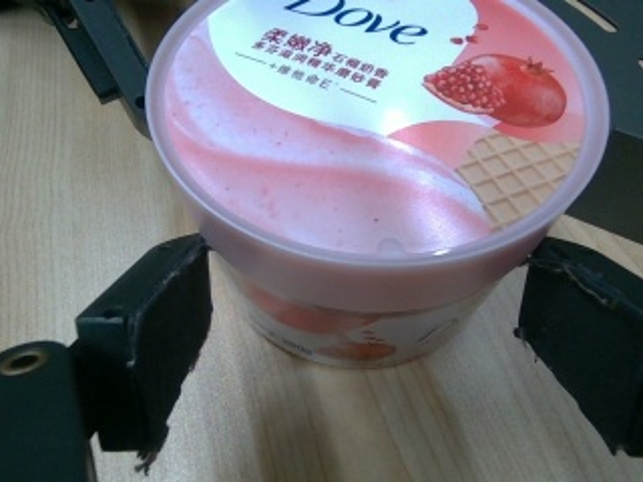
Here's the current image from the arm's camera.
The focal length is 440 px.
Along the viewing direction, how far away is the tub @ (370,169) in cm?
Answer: The depth is 7.0 cm.
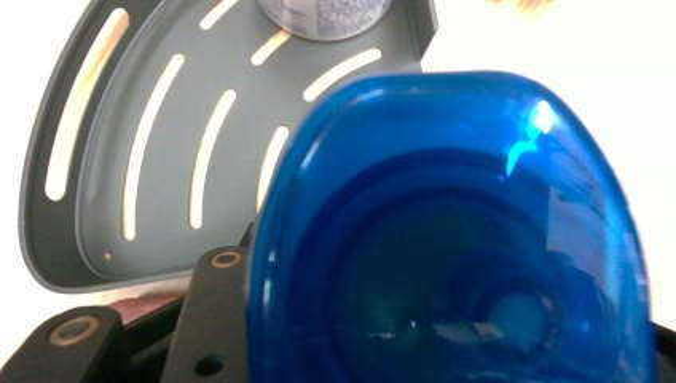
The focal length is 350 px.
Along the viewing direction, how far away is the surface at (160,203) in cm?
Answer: The depth is 20.8 cm.
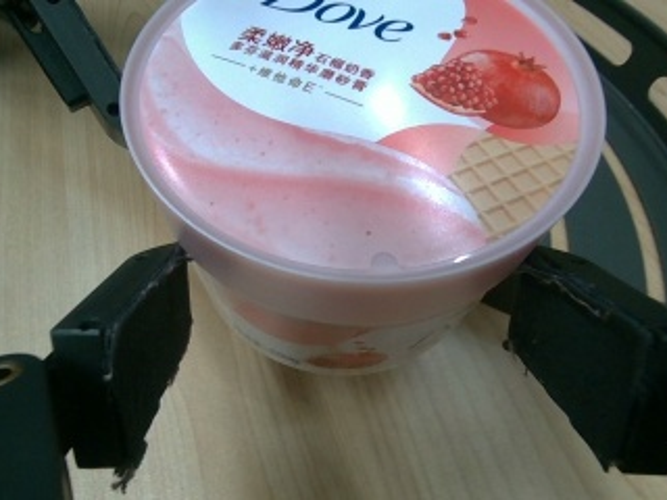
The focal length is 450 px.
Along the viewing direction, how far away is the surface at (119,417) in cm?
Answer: The depth is 6.2 cm.
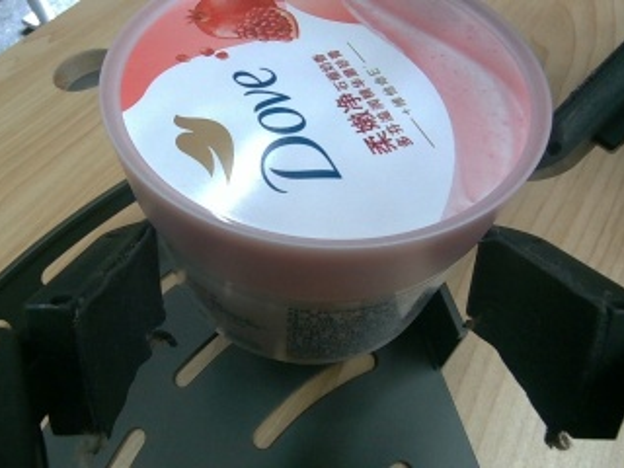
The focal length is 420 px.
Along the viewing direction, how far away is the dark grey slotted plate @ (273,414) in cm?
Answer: The depth is 16.1 cm.
